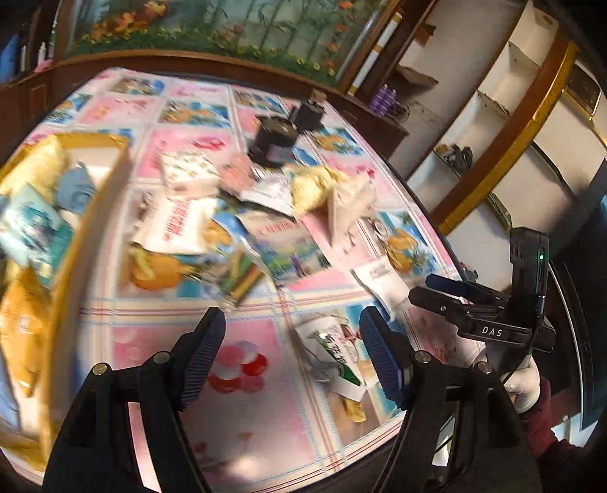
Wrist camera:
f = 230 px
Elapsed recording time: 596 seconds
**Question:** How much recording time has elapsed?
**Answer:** The elapsed recording time is 596 seconds.

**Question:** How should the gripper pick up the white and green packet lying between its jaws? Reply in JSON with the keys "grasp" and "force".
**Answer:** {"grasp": "close the jaws on opposite sides of the packet", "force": "gentle, so the packet is not crushed or torn"}

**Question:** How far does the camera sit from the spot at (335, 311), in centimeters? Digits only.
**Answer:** 21.3

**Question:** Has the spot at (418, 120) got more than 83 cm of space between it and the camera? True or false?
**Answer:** True

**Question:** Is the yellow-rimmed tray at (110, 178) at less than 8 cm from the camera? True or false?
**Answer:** False

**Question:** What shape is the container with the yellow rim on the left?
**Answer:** It looks like a rectangular open box.

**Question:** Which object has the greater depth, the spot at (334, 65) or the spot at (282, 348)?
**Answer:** spot at (334, 65)

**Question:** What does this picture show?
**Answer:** Gripper jaws reach toward a table with a patterned cloth, scattered with packets, wrappers and dark containers, while a person's gloved hand holds another black device on the right.

